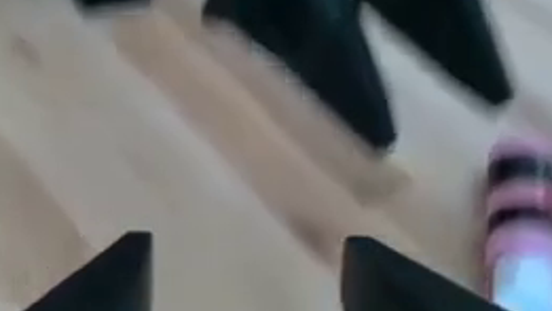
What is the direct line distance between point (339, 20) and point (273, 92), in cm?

20.8 centimeters

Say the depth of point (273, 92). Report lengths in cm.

40.9 centimeters

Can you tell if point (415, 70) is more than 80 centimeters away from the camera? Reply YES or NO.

NO

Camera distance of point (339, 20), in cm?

20.1 centimeters

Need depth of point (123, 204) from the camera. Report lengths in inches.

13.0 inches

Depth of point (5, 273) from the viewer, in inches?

11.5 inches

